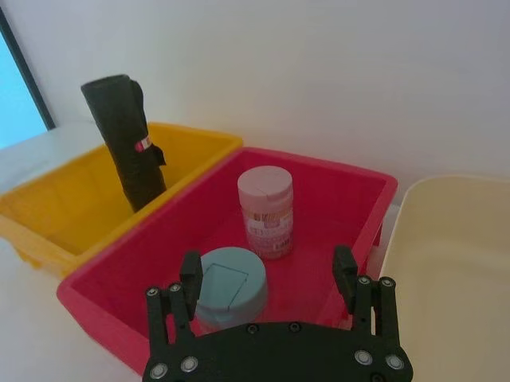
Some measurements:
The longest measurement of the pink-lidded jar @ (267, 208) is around 8.9 cm.
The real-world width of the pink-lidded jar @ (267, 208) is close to 4.5 cm.
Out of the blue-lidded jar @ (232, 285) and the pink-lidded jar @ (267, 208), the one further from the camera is the pink-lidded jar.
